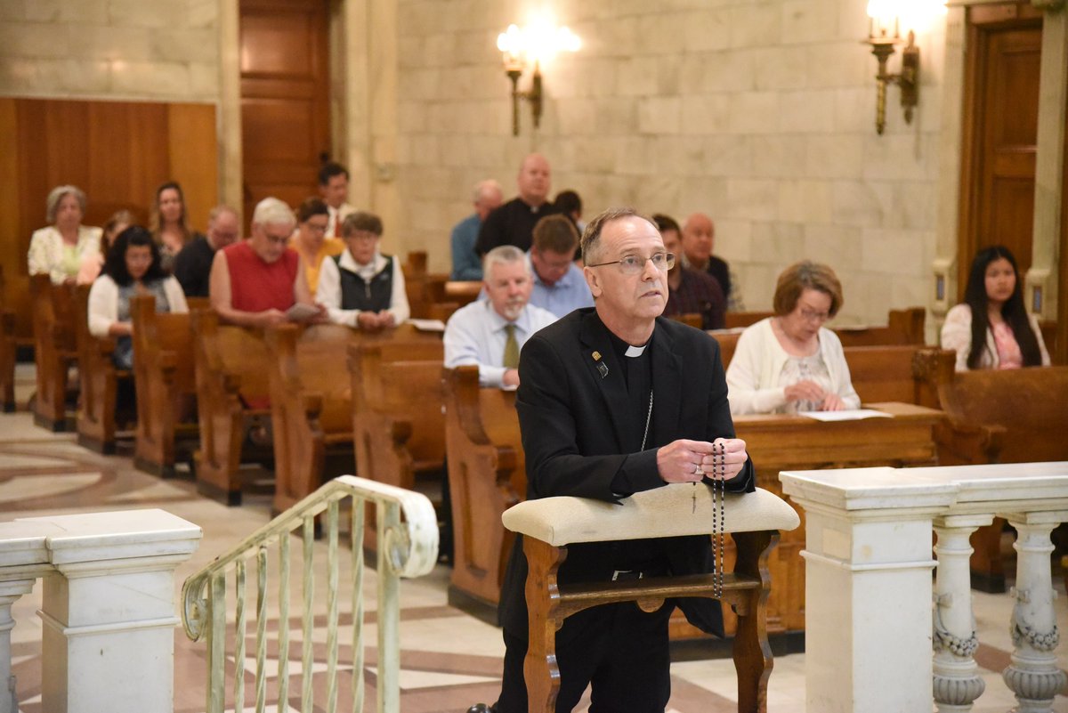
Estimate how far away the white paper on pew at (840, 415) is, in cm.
530.1
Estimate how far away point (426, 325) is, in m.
7.941
